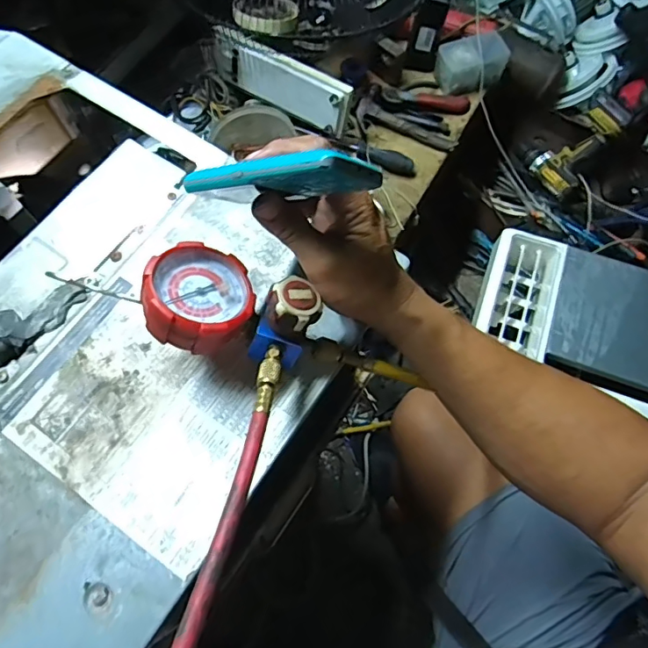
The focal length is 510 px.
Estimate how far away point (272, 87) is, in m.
0.93
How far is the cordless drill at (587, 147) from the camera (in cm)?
118.4
